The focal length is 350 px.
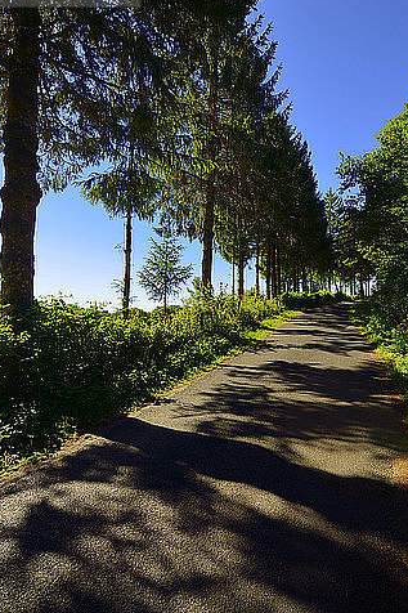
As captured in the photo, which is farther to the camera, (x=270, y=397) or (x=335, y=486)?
(x=270, y=397)

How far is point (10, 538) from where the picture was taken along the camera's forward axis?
9.53ft

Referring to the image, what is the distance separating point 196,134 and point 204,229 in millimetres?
7680

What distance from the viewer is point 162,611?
2250 millimetres

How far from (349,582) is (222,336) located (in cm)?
1069

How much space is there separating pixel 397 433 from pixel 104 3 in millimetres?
8793

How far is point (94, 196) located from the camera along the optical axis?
10231 millimetres

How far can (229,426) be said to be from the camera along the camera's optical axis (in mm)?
5418

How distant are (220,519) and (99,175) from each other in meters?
8.27

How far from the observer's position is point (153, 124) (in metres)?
7.28

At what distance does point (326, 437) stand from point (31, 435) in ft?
13.3

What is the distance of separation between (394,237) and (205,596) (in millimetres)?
16515

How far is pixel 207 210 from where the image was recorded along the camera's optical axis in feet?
52.8

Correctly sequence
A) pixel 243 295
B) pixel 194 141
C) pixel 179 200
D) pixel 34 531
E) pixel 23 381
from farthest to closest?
pixel 243 295, pixel 179 200, pixel 194 141, pixel 23 381, pixel 34 531

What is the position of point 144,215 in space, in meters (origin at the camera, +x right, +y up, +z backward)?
(-1.75, 2.68, -10.30)

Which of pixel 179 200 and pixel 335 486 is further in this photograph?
pixel 179 200

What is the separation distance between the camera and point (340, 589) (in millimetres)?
2469

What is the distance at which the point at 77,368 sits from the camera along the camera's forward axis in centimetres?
628

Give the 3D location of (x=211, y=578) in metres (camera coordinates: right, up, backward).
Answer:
(0.05, -1.92, -2.52)

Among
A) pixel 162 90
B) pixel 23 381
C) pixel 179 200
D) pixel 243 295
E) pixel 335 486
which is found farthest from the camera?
pixel 243 295

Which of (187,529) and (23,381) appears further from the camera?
(23,381)

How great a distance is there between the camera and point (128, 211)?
9813mm

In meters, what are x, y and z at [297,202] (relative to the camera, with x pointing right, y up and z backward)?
(8.57, 9.48, -31.84)
